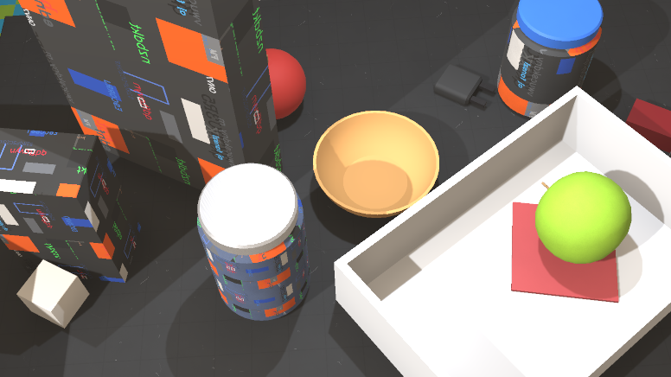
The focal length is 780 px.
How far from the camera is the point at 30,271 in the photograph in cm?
73.4

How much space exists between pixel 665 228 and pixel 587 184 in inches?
5.03

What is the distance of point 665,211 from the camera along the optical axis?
73.8 cm

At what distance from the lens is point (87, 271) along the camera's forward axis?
28.37 inches

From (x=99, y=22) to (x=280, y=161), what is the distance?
236 millimetres

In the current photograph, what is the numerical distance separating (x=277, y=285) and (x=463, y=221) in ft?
0.69

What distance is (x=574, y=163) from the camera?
790 millimetres

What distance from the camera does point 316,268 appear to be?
0.74 meters

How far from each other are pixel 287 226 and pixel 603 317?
0.31 meters

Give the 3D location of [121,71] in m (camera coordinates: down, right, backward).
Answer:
(-0.101, -0.184, -0.665)

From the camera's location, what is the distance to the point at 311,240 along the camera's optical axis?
752mm

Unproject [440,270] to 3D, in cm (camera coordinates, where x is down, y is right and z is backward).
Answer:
(7.7, 9.8, -72.9)

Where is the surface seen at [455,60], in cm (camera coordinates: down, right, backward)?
(-14.4, 13.4, -87.3)

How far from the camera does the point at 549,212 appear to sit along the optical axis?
2.241 feet

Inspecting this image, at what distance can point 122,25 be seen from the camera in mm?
607

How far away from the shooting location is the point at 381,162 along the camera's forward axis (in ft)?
2.61

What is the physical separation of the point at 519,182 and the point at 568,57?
130 millimetres

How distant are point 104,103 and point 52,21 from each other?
3.97 inches
